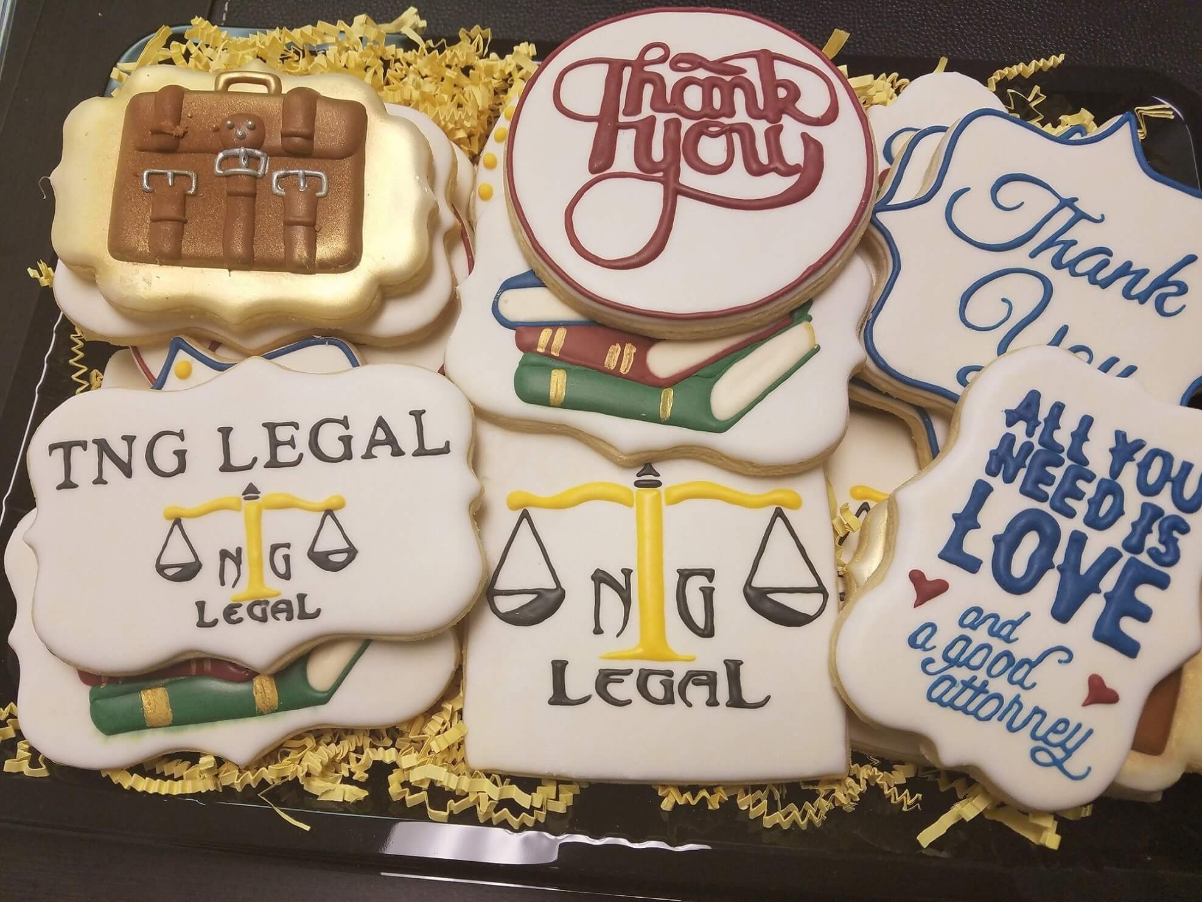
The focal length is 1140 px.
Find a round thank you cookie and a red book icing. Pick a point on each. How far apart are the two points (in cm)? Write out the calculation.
Round thank you cookie: at (689, 172), depth ≈ 25.0 cm
Red book icing: at (635, 350), depth ≈ 25.0 cm
Gap in the image plane ≈ 4.1 cm
Depth gap = 25.0 - 25.0 = 0.0 cm
Total distance = sqrt(gap in the image plane^2 + depth gap^2) = sqrt(4.1^2 + 0.0^2) = 4.1 cm
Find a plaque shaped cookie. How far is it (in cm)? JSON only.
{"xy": [254, 517], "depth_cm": 23.6}
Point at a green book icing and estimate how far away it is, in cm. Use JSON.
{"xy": [641, 396], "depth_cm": 24.6}
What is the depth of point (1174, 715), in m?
0.243
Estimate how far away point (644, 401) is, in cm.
24.5
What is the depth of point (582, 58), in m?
0.262
